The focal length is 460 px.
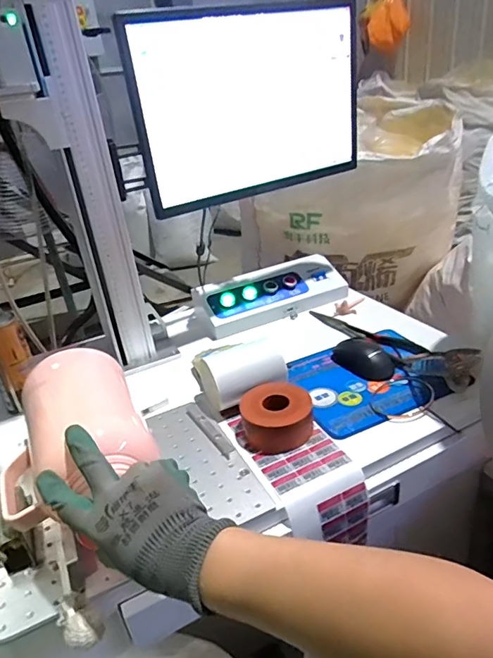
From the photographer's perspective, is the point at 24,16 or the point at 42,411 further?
the point at 24,16

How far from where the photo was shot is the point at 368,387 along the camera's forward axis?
0.702m

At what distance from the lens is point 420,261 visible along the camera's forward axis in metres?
1.292

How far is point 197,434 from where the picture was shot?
24.99 inches

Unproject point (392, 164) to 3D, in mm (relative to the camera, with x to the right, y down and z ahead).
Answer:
(346, -389, 1094)

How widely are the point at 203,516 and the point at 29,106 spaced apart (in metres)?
0.560

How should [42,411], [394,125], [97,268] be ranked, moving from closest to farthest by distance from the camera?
[42,411], [97,268], [394,125]

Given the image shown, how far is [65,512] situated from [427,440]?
44.0 cm

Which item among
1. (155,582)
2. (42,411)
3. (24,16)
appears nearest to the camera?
(155,582)

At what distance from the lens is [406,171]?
1.104m

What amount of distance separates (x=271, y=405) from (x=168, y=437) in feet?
0.487

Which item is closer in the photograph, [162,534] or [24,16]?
[162,534]

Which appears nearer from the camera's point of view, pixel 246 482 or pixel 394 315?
pixel 246 482

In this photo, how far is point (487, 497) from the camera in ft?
2.283

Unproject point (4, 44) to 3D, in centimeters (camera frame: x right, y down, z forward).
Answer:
(-30.9, -36.3, 59.0)

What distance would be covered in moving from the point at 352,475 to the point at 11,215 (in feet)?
5.461

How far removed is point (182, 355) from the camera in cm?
83.2

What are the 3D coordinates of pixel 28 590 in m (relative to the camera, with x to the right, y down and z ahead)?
(-0.217, 0.259, 0.460)

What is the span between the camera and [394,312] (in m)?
0.917

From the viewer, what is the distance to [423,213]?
121.1 cm

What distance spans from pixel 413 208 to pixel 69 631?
1135 mm

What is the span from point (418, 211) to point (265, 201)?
0.399 metres

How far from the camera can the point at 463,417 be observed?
0.668 meters
